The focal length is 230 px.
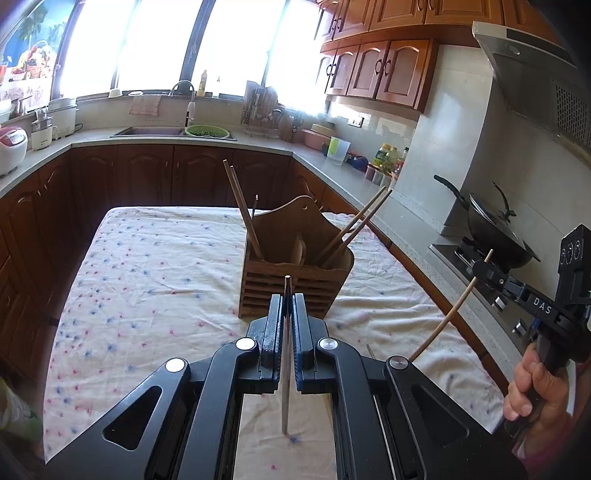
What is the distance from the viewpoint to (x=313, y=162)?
3.933ft

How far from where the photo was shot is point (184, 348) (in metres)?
0.264

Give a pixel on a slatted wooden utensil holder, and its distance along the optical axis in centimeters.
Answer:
[297,283], 30.9 centimeters

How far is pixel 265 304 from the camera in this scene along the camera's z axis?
1.078 ft

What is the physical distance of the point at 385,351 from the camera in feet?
1.101

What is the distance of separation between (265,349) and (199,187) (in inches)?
53.68

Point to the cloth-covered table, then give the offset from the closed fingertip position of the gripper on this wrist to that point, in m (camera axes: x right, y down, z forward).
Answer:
[147, 266], offset (-0.251, 0.009, 0.236)

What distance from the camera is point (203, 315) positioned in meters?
0.320

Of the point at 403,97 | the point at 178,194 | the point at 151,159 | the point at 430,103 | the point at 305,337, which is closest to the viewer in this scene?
the point at 305,337

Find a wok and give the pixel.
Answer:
(494, 228)

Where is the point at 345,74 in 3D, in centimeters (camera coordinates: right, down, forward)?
(42.1, -114.9, 120.8)

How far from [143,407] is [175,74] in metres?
2.109

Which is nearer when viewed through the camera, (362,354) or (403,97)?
(362,354)

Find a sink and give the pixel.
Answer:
[173,130]

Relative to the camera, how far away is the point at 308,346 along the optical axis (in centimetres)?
7.5

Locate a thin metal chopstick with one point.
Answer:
(285, 387)

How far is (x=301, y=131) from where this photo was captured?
1.678 m

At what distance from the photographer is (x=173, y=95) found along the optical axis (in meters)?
1.287

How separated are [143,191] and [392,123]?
162.9cm

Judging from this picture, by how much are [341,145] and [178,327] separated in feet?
4.277

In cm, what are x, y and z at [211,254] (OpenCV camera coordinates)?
(-14.6, 2.4, 44.5)

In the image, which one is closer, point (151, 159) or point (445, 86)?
point (445, 86)
